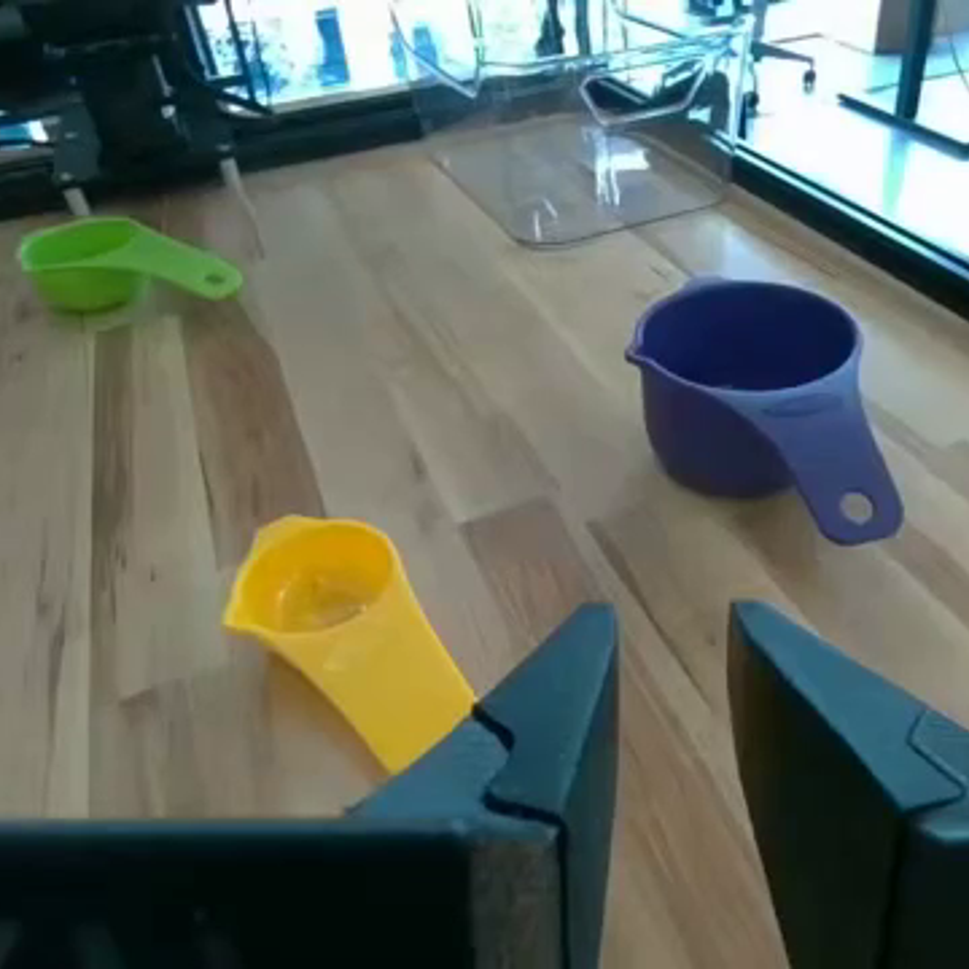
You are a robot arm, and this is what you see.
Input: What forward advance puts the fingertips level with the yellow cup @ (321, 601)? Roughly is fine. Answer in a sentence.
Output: In the pointing direction, the distance still to close between the jaws and the yellow cup @ (321, 601) is 0.17 metres.
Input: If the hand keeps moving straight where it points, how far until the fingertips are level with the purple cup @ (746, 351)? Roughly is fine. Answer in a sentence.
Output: For the fingertips to be even with the purple cup @ (746, 351), the arm must advance 0.27 metres.
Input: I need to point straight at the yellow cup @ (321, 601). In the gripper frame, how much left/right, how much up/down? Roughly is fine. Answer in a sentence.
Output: To line the gripper up with the yellow cup @ (321, 601) in its own frame, it should move 0.11 metres left and 0.09 metres down.
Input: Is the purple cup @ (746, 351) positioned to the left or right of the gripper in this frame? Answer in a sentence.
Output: From the hand's current position, the purple cup @ (746, 351) is to the right.
